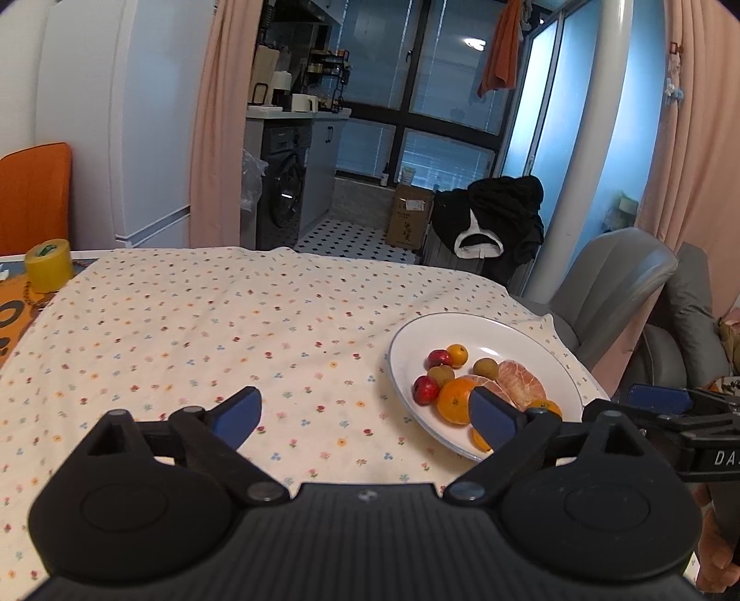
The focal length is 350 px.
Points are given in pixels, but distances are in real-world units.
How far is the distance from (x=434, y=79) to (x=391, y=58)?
39.2 cm

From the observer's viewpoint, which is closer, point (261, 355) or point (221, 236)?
point (261, 355)

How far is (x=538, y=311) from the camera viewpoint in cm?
116.8

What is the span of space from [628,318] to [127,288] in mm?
1143

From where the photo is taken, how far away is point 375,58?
7.340 ft

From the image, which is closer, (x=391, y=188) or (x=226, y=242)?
(x=226, y=242)

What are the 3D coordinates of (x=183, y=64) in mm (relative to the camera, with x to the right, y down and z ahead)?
(-554, -740, 727)

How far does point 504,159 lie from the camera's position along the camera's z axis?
2.237 m

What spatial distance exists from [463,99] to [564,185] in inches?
63.82

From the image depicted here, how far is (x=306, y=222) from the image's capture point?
235.0 cm

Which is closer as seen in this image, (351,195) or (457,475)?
(457,475)

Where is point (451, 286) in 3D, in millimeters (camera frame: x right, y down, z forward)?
(133, -37, 534)

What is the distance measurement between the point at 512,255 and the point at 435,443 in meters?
1.032

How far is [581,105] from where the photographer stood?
104.7 cm

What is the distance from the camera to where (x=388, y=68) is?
224.8 cm

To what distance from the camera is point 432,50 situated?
6.787 feet

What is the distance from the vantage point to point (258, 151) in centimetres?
140.0

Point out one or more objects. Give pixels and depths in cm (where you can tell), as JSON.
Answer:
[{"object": "yellow tape roll", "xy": [47, 264]}, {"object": "white plate", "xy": [467, 326], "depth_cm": 38.5}, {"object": "grey chair", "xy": [615, 278], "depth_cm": 91.6}]
